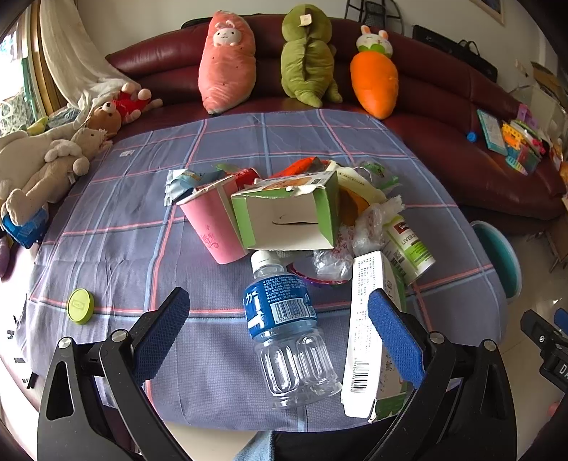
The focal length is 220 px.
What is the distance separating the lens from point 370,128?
547 mm

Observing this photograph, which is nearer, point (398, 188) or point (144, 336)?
point (144, 336)

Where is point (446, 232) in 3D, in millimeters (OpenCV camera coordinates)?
(283, 4, 310)

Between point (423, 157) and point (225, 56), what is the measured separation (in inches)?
34.38

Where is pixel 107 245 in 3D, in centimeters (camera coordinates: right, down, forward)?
(-29.0, 2.4, 28.1)

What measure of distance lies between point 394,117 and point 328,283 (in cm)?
94.9

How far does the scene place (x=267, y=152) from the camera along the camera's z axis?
1.437 ft

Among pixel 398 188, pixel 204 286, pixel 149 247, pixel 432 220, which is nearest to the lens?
pixel 204 286

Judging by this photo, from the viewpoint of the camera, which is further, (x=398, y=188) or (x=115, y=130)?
(x=115, y=130)

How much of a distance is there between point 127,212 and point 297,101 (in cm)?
78.2

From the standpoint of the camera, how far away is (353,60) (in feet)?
2.49

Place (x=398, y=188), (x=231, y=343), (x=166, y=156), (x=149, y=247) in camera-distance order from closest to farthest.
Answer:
(x=231, y=343) → (x=149, y=247) → (x=398, y=188) → (x=166, y=156)

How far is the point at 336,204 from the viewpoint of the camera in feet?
0.73

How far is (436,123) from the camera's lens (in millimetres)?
862

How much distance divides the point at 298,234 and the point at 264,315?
0.283ft

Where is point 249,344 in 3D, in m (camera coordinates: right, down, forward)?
(-0.036, 0.119, 0.208)

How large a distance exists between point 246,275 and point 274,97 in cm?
87.3

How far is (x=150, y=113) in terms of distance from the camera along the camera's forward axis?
83.8 centimetres

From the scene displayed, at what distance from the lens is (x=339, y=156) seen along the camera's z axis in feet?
1.43

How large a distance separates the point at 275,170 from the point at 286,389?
0.34 metres

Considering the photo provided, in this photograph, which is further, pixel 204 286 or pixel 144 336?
pixel 204 286

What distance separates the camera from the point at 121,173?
0.41 m

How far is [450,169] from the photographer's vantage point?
1.973 ft
